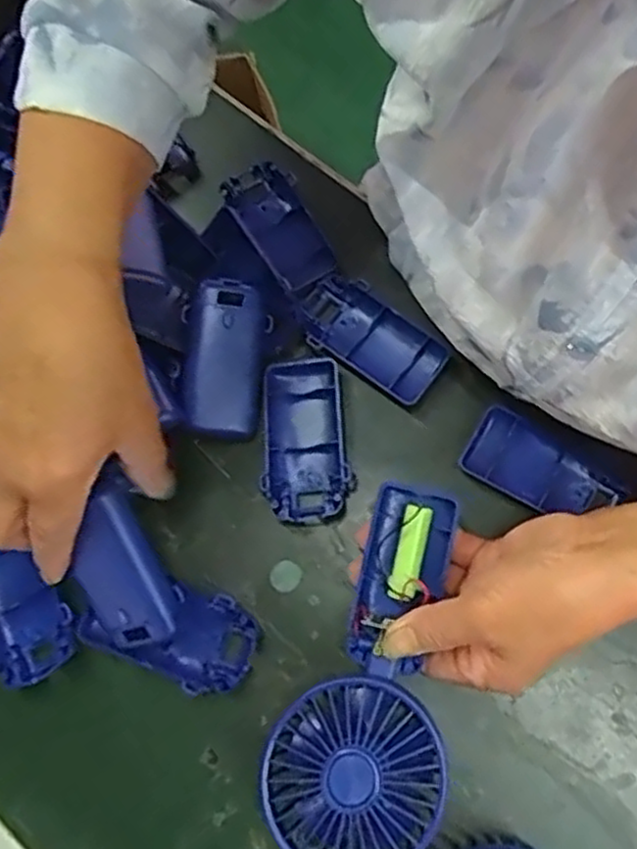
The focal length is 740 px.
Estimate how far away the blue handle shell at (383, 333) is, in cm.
46.3
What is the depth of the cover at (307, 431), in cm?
44.1
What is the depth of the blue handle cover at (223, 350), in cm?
44.3
